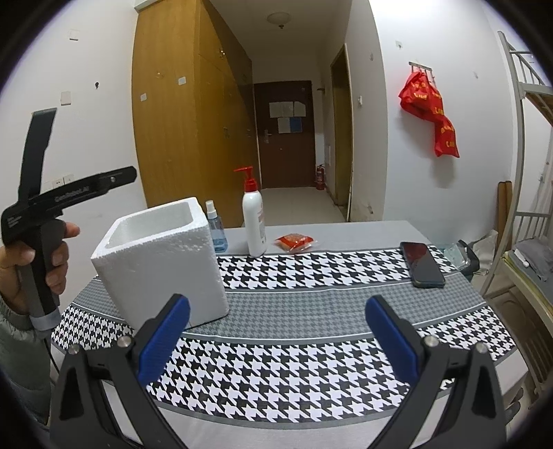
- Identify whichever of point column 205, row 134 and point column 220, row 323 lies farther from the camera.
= point column 205, row 134
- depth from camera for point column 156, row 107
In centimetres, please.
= 119.3
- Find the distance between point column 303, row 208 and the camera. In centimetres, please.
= 295.8
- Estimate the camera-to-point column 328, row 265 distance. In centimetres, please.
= 43.6
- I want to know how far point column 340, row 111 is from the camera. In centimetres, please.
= 234.3
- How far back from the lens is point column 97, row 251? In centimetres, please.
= 21.1
